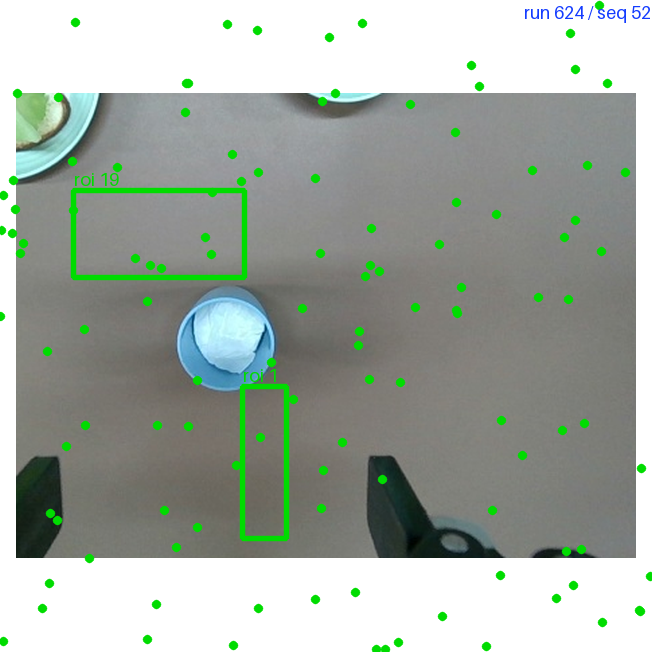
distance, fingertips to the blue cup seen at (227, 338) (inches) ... 11.9
